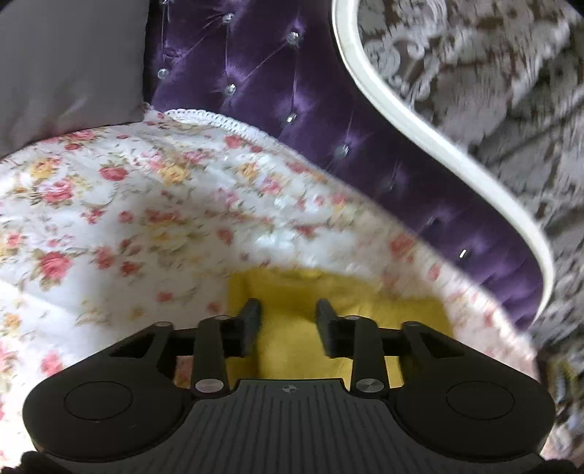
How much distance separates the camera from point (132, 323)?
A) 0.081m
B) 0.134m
B)
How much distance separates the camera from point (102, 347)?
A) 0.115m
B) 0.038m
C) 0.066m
A)
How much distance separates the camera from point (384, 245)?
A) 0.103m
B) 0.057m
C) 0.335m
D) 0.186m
C)
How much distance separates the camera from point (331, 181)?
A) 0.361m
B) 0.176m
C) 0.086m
A)
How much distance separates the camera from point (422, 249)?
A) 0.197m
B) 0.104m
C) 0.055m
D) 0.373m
D)
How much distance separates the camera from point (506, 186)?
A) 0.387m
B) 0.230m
A)
